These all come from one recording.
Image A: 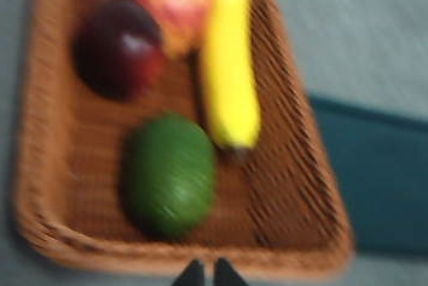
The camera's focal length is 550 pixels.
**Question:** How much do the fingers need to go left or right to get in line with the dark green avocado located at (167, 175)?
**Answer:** 1.0 inches to the left

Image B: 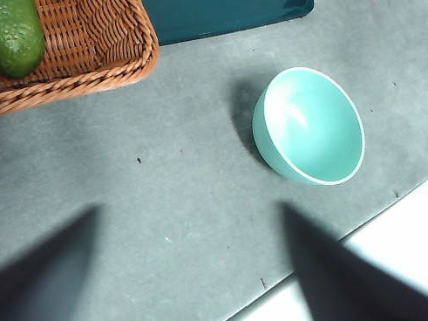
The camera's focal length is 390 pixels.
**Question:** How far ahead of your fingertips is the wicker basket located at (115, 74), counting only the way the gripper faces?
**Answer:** 7.8 inches

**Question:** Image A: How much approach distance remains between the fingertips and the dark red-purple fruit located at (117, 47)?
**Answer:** 9.8 inches

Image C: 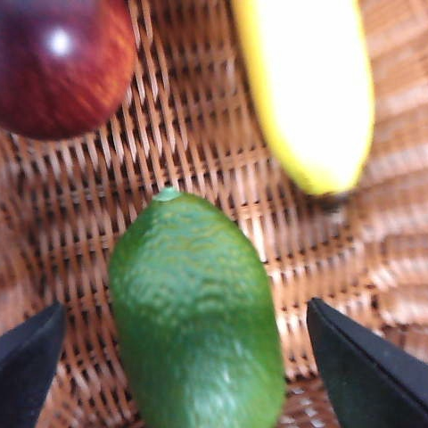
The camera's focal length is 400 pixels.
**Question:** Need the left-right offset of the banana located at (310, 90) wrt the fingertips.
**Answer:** 1.6 inches to the right

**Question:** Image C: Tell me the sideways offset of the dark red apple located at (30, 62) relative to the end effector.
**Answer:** 1.8 inches to the left

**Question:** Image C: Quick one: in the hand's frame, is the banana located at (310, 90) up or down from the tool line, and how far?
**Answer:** 2.5 inches up

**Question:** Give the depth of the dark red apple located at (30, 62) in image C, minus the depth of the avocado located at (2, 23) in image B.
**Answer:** -6.8 inches

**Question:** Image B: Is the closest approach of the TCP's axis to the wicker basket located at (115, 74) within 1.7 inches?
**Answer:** no

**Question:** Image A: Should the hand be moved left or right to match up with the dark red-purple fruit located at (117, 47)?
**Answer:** left

